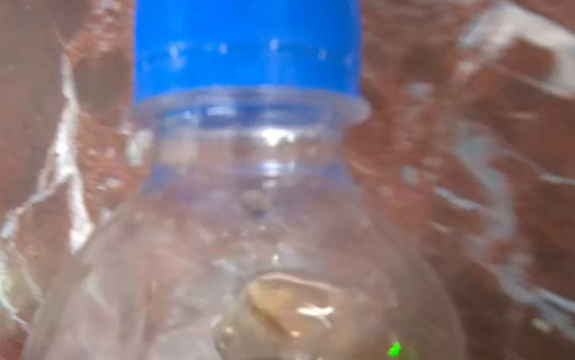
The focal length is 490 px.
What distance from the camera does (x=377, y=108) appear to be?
0.101m

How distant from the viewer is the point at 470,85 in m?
0.097

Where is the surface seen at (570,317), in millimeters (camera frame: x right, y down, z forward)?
(49, 23, 90)

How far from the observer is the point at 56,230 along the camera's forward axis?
4.78 inches

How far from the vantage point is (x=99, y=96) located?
0.391 ft

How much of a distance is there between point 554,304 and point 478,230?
17 mm

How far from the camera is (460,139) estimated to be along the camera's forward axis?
0.096 m

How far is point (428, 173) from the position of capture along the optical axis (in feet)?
0.320

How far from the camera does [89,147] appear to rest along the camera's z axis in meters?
0.120

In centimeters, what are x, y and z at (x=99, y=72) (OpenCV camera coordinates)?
(-4.6, -2.4, 11.9)

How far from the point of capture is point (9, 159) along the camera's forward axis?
127mm

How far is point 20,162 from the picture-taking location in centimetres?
12.6

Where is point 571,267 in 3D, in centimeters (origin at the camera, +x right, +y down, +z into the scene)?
(4.9, 1.5, 9.0)
